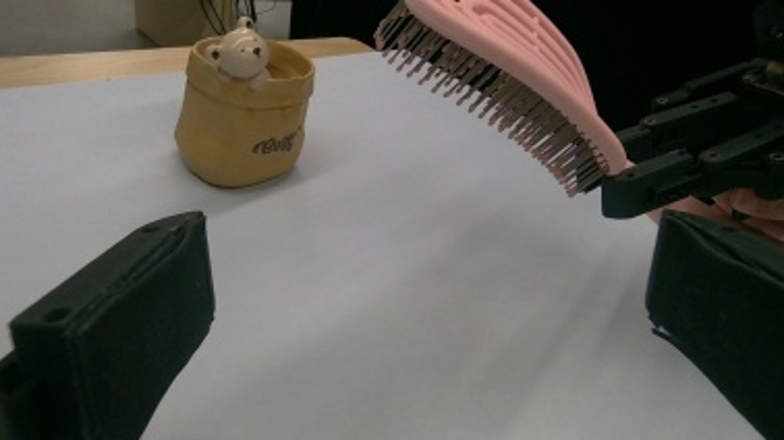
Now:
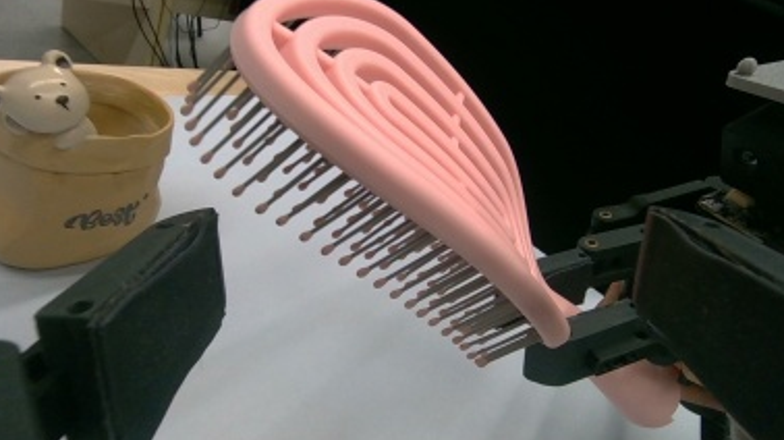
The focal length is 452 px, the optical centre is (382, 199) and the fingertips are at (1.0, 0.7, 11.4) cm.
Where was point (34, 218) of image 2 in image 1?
[234, 146]
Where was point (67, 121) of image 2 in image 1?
[258, 67]
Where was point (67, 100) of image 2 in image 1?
[259, 51]
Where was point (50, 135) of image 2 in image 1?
[246, 80]
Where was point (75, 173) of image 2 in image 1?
[260, 108]
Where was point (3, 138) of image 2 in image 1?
[214, 85]
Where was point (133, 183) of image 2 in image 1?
[292, 117]
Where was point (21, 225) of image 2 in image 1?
[225, 152]
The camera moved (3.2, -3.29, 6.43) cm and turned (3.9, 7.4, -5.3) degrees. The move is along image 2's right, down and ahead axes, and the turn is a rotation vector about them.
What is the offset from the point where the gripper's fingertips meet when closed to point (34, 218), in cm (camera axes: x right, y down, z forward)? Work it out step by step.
Same point in image 1: (234, 146)
Lens distortion: small
Corrected for the turn = (234, 146) rotated by (-3.9, -7.4, 5.3) degrees = (172, 158)
Parallax in x = 172 - 34 = 138 px
Pixels from centre = 172 - 382 = -210 px
Depth = (focal length · move right - pixels from centre · move ahead) / parallax = (452 · 3.2 - (-210) · 6.43) / 138 = (1446.4 - (-1350.3)) / 138 = 2796.7 / 138 = 20.3 cm
Right of the camera ≈ -15.8 cm
Down from the camera ≈ 0.9 cm
Offset = (right, down, depth) - fingertips = (-15.8, 0.9, 20.3) - (1.0, 0.7, 11.4) = (-16.8, 0.2, 8.9) cm
If I closed now, would that point be between the fingertips? no
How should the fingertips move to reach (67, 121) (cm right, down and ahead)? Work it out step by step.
Same point in image 1: (258, 67)
Lens distortion: small
Corrected for the turn = (258, 67) rotated by (-3.9, -7.4, 5.3) degrees = (208, 81)
Parallax in x = 208 - 67 = 141 px
Pixels from centre = 208 - 382 = -174 px
Depth = (focal length · move right - pixels from centre · move ahead) / parallax = (452 · 3.2 - (-174) · 6.43) / 141 = (1446.4 - (-1118.82)) / 141 = 2565.22 / 141 = 18.2 cm
Right of the camera = (x - centre x) · depth / focal length = (67 - 382) · 18.2 / 452 = -12.7 cm
Down from the camera = (y - centre y) · depth / focal length = (121 - 199) · 18.2 / 452 = -3.1 cm
Offset = (right, down, depth) - fingertips = (-12.7, -3.1, 18.2) - (1.0, 0.7, 11.4) = (-13.7, -3.8, 6.8) cm
If I closed now, would that point be between the fingertips? no
